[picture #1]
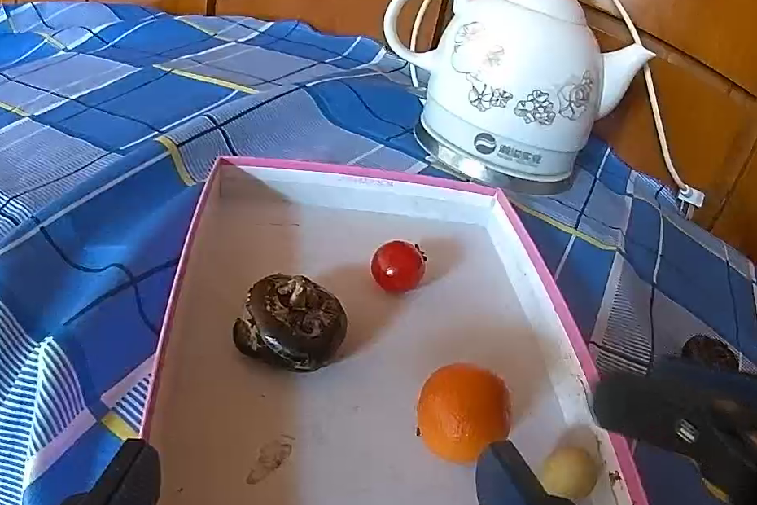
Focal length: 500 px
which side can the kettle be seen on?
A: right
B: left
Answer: A: right
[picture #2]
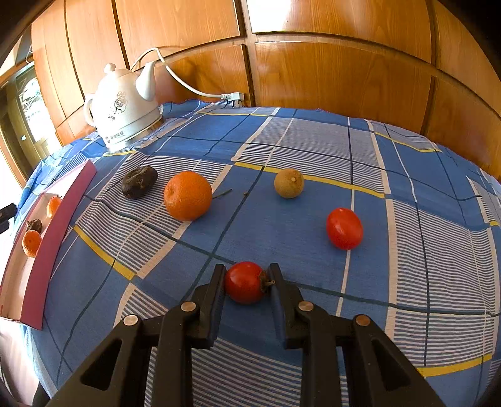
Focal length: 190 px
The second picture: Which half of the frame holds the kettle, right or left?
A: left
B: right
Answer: A: left
